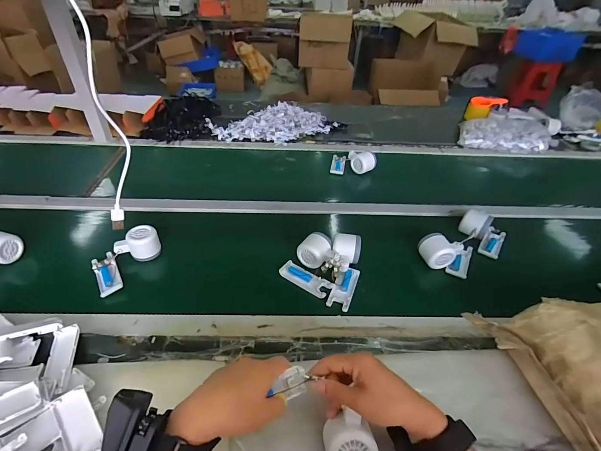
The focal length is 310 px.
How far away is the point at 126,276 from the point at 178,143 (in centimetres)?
53.1

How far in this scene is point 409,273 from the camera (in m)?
0.668

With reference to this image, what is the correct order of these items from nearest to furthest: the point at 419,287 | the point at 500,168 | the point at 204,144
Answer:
the point at 419,287 < the point at 204,144 < the point at 500,168

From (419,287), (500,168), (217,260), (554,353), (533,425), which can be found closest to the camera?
(554,353)

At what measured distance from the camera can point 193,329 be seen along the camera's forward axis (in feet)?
1.658

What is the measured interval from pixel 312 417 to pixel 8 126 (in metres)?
1.301

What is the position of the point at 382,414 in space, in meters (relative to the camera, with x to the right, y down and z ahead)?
(0.087, 0.203, 0.335)

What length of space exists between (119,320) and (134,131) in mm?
767

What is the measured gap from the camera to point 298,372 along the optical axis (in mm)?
361

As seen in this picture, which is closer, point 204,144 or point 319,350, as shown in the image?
point 319,350

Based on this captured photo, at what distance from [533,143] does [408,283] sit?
740 mm

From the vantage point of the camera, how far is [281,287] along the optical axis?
857 millimetres

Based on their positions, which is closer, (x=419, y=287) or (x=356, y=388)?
(x=356, y=388)

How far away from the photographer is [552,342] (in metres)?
0.406

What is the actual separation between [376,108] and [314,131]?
416mm

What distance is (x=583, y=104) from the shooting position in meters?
1.233

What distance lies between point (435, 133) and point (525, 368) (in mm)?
978

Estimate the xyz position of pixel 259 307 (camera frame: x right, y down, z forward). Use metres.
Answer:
(-0.115, 0.227, 0.855)

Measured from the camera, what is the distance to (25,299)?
1.893ft

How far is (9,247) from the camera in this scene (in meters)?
0.579

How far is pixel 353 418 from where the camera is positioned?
1.188 feet

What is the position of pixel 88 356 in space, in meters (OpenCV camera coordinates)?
(-0.321, 0.198, 0.450)

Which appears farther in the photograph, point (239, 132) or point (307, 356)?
point (239, 132)
